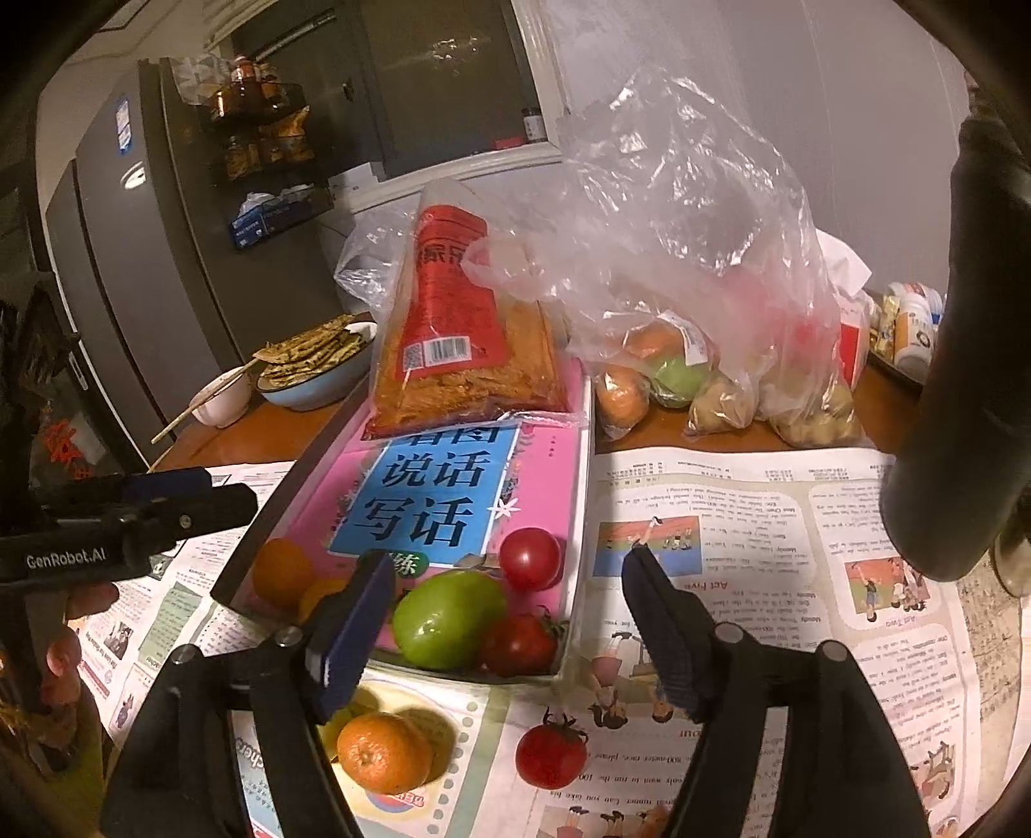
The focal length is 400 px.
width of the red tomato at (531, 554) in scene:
1.2 inches
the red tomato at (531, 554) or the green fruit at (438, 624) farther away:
the red tomato
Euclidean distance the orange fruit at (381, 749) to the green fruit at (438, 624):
2.5 inches
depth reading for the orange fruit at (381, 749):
4.7 inches
